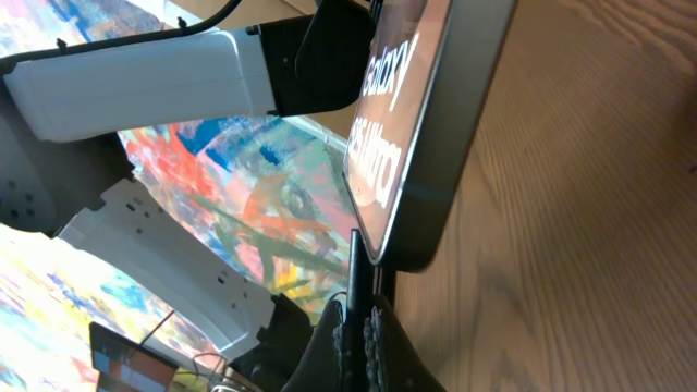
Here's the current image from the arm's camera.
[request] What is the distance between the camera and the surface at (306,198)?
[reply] ~1.00 m.
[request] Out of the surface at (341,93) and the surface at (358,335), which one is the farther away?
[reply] The surface at (341,93).
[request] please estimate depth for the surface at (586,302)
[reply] ~0.24 m.
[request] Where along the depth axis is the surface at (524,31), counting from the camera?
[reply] ~0.54 m.
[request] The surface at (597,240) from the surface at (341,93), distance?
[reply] ~0.21 m.
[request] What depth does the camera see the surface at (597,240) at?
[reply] ~0.25 m.
